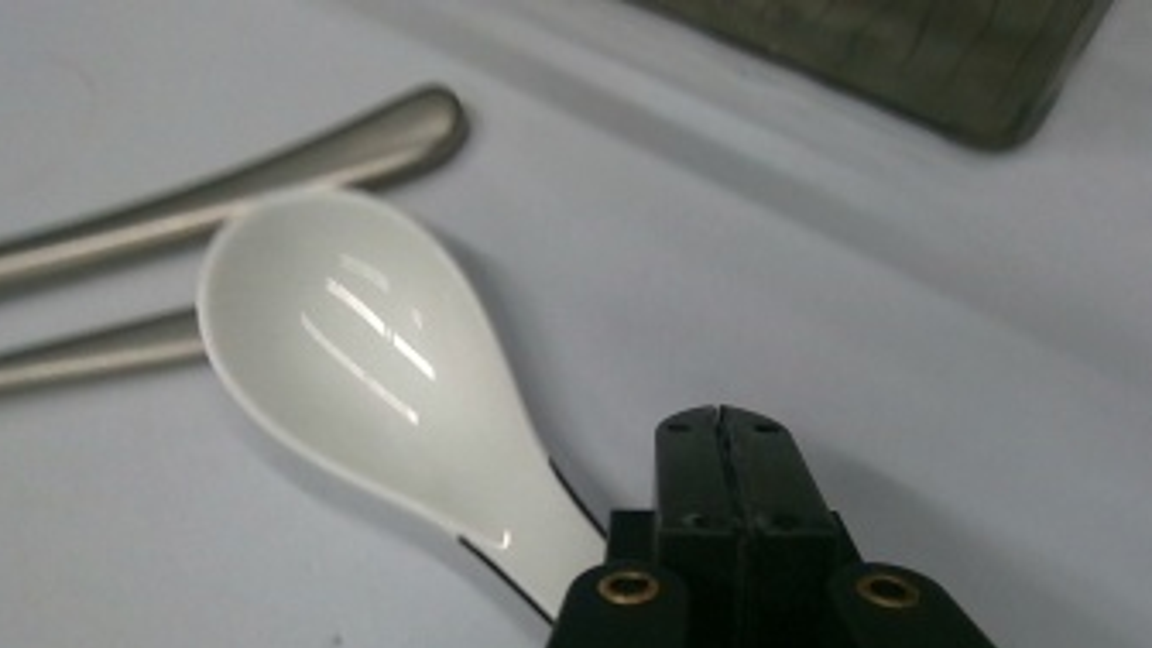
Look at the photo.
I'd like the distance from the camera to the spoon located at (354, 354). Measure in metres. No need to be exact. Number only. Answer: 0.13
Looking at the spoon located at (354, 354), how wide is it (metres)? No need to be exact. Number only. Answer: 0.04
